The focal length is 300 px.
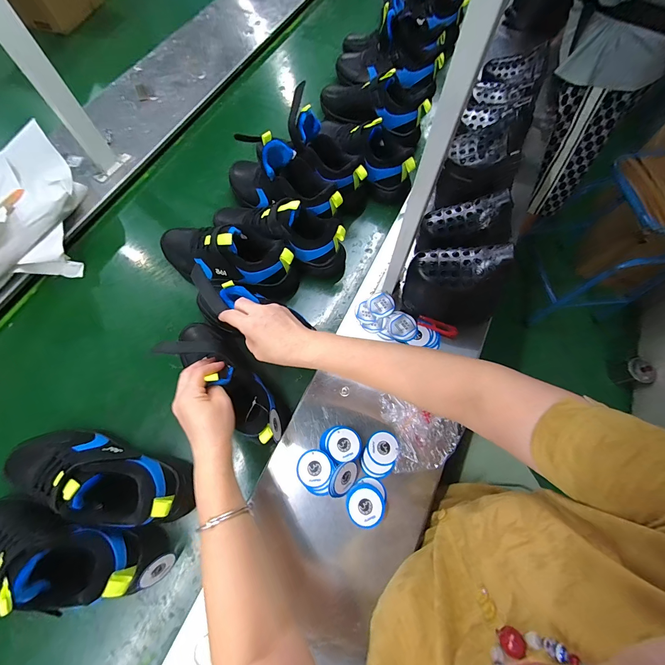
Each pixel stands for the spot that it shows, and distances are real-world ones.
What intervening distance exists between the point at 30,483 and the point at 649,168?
1.890m

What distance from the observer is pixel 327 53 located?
86.9 centimetres

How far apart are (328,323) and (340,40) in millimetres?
895

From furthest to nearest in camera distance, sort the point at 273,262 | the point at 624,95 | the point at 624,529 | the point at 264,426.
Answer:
the point at 624,95 > the point at 273,262 > the point at 264,426 > the point at 624,529

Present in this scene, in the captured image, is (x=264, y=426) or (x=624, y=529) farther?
(x=264, y=426)

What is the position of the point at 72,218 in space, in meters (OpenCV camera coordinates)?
(-0.536, -0.234, 0.620)

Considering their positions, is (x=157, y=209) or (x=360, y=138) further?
(x=157, y=209)

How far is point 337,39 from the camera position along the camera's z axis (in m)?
0.888

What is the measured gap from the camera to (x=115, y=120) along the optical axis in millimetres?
722

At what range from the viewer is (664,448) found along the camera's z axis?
195 millimetres

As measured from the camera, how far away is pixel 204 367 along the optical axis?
0.398m

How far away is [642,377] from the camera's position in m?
1.205

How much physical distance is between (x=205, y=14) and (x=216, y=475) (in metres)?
1.261

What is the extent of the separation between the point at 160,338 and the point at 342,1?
122.6 centimetres

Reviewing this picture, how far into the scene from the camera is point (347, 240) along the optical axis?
66.3 cm

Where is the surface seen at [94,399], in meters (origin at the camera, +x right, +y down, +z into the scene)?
(-0.403, 0.113, 0.510)

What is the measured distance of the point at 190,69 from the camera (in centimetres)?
78.9

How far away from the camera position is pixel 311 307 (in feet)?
1.914

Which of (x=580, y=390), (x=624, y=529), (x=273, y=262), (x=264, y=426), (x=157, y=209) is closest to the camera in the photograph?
(x=624, y=529)

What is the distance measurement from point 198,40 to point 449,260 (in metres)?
0.969

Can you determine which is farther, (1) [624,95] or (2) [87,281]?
(1) [624,95]

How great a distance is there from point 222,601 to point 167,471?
19.8cm

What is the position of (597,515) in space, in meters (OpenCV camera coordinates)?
(0.188, 0.130, 0.214)
